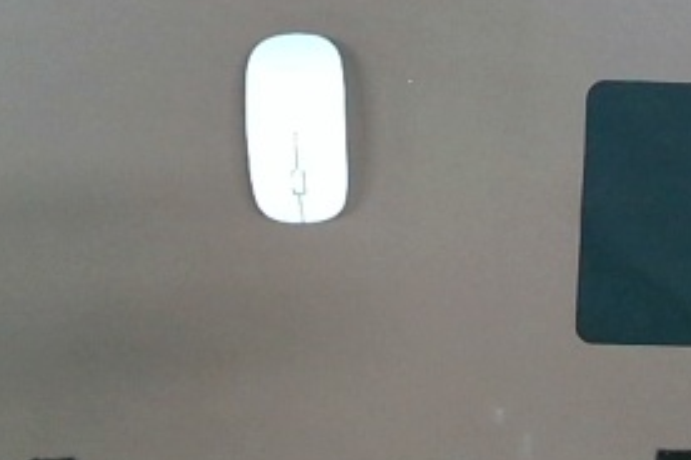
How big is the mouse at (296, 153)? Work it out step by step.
True size ≈ 11.4 cm
Edge pixels: (296, 33), (296, 223)
Size in pixels = 223 - 33 = 190 px
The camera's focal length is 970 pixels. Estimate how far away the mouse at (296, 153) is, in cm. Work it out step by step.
Depth = focal length * true size / size in pixels = 970 * 11.4 / 190 = 58.2 cm
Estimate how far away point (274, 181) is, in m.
0.580
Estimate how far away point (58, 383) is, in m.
0.597
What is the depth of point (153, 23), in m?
0.577
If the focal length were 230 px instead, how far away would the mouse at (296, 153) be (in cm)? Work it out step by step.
Depth = focal length * true size / size in pixels = 230 * 11.4 / 190 = 13.8 cm
